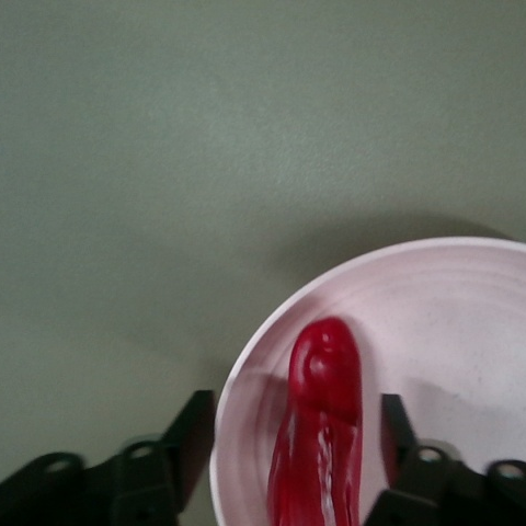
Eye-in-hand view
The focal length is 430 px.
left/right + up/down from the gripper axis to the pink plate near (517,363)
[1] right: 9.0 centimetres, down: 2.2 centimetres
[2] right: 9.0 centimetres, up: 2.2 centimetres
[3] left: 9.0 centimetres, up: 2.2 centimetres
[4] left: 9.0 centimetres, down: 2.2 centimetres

[2]

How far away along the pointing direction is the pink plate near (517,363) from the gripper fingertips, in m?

0.012 metres

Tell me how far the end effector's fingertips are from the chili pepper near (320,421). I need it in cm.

1.0 centimetres

